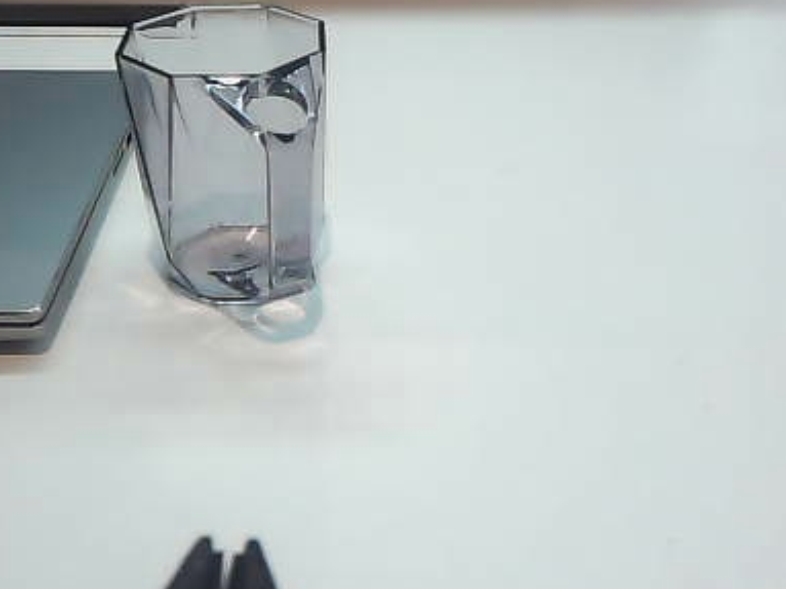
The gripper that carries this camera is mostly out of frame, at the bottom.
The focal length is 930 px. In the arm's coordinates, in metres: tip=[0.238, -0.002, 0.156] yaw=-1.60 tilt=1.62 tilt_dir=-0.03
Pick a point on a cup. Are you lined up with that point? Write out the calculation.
Cup: pixel (226, 154)
Spot straight below the gripper: below the image
Error right in the image ~ -0.028 m
Error up in the image ~ 0.232 m
Image right, in the arm's axes = (cos(yaw), sin(yaw)) = (cos(-1.60), sin(-1.60)) = (-0.029, -1.000)
Image up, in the arm's axes = (-sin(yaw), cos(yaw)) = (1.000, -0.029)
Move = error right * image right + error up * image up = -0.028 * (-0.029, -1.000) + 0.232 * (1.000, -0.029) = (0.233, 0.021) m
Target = tip + move = (0.238, -0.002) + (0.233, 0.021) = (0.471, 0.019) m
Distance to move = sqrt(0.233**2 + 0.021**2) = 0.234 m
Lined up (within 0.02 m)? 0.234 >= 0.02, so no
